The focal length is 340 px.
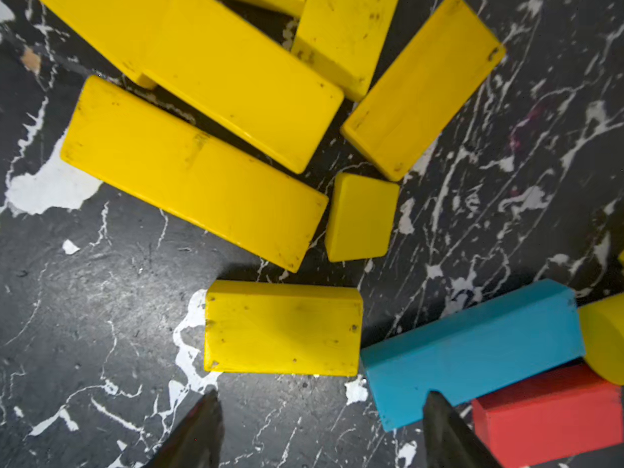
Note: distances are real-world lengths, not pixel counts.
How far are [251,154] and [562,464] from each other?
20.2cm

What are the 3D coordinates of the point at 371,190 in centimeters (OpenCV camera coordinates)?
(2.2, -1.5, 12.2)

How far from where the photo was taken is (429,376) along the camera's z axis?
137 millimetres

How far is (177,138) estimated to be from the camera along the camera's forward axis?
0.117 metres

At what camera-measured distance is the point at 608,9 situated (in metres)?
0.128

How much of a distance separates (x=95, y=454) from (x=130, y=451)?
14 millimetres

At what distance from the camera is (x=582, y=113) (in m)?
0.136

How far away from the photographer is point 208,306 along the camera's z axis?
12.9 centimetres

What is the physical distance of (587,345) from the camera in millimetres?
145

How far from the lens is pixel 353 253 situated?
0.125 m

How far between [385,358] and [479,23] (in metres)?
0.122

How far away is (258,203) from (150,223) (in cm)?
4.8

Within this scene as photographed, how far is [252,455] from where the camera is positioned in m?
0.157

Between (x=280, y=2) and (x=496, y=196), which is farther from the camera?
(x=496, y=196)

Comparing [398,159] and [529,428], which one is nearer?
[398,159]

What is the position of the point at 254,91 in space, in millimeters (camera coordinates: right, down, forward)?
(-18, -41, 103)

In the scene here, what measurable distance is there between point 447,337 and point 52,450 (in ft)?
0.568

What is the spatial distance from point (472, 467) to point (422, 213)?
0.087 m

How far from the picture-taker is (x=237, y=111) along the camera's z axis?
10.4 centimetres

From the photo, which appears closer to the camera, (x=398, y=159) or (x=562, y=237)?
(x=398, y=159)

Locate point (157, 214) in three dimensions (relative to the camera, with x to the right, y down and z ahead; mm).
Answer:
(-61, -8, 137)
